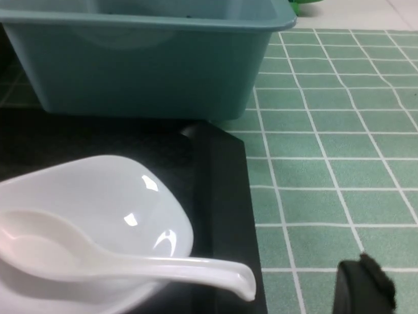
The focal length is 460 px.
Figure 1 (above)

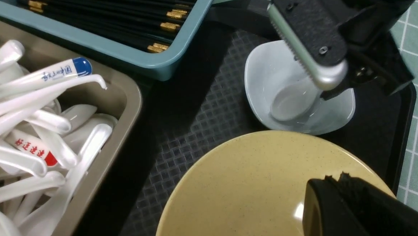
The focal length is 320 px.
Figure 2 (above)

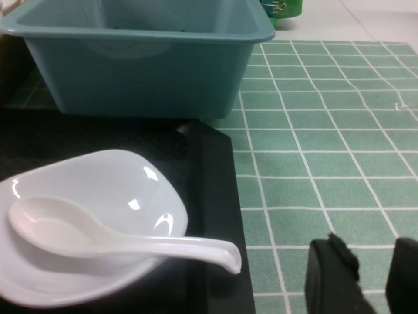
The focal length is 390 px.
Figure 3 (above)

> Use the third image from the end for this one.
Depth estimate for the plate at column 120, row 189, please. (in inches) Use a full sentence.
The plate at column 120, row 189 sits 11.7 inches from the camera.
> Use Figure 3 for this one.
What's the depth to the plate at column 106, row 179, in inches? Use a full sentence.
The estimated depth of the plate at column 106, row 179 from the camera is 11.7 inches.
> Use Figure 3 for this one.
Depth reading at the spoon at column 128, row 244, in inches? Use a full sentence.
Looking through the camera, the spoon at column 128, row 244 is about 9.4 inches away.
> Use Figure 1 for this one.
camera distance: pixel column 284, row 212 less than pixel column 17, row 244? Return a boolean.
False
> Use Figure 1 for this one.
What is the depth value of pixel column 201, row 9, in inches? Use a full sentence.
The image puts pixel column 201, row 9 at a depth of 23.5 inches.
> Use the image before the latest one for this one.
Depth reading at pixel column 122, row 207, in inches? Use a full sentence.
The distance between the lens and pixel column 122, row 207 is 14.0 inches.
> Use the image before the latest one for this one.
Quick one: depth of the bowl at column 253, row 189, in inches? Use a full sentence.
Along the camera's viewing axis, the bowl at column 253, row 189 is 13.2 inches out.
